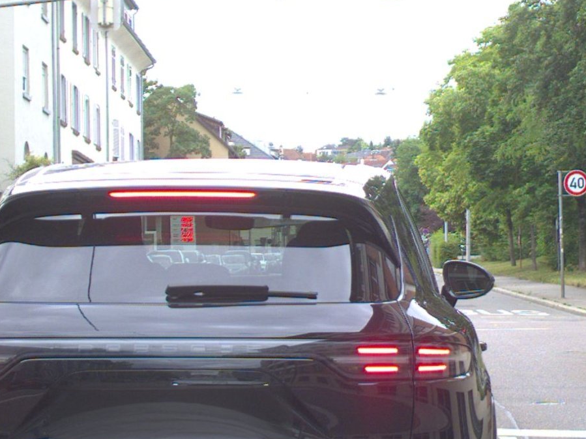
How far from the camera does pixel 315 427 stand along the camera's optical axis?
613 centimetres

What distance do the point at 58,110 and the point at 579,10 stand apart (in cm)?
2380

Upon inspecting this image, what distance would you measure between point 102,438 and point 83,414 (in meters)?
0.09

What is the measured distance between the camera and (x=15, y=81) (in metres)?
70.0

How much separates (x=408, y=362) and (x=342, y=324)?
9.3 inches

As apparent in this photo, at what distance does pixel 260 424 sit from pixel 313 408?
6.7 inches

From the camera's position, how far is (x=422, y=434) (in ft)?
21.2

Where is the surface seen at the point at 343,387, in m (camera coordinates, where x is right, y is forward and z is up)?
(0.15, 6.47, -0.49)

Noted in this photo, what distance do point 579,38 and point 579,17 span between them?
590mm

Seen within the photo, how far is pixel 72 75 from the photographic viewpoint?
7814cm

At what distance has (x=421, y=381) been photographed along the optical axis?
656 centimetres

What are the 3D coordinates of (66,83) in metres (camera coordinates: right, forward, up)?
(-7.78, 77.44, 4.66)

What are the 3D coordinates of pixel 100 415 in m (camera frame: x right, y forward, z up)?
(-0.55, 6.45, -0.56)

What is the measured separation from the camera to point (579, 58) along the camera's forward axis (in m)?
56.8

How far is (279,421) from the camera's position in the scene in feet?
20.9

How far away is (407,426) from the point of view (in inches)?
259

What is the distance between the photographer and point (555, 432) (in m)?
15.3
